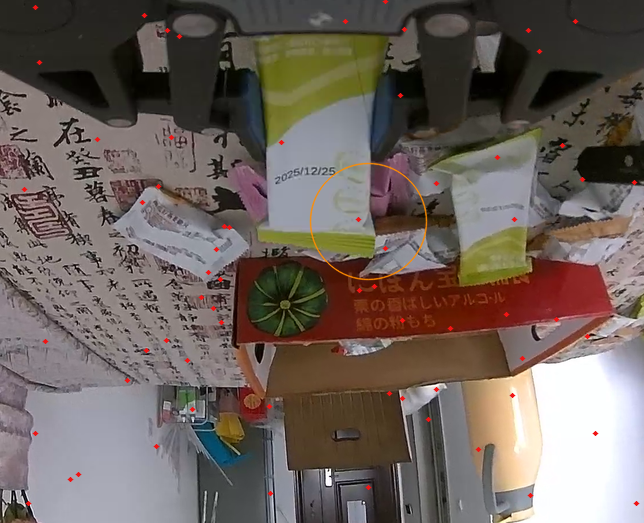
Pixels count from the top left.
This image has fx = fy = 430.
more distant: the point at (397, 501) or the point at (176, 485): the point at (397, 501)
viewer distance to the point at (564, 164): 0.24 meters
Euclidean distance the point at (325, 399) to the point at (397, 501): 3.93 meters
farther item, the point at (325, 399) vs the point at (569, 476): the point at (569, 476)
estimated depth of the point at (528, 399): 0.68 meters
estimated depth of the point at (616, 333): 0.61 meters
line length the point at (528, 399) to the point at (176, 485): 2.22 meters
